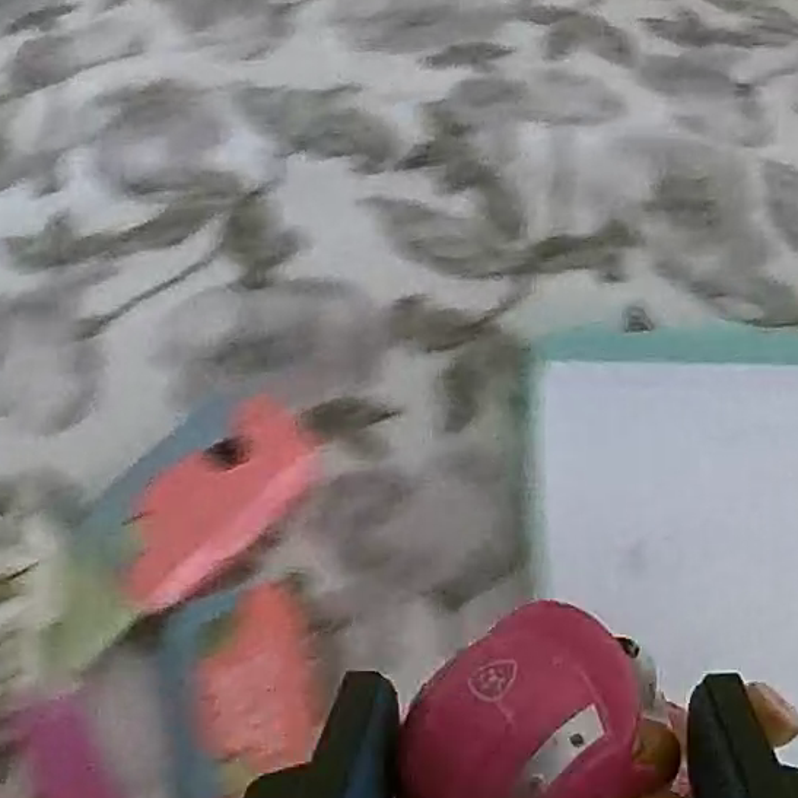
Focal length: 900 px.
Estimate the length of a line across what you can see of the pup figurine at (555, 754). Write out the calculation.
Physical size ≈ 3.6 cm
Edges: (396, 760), (682, 750)
Size in the image = √((682 − 396)² + (760 − 750)²) = 286 px
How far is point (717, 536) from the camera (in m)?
0.279
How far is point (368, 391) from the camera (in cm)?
28.5
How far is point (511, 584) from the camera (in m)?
0.266
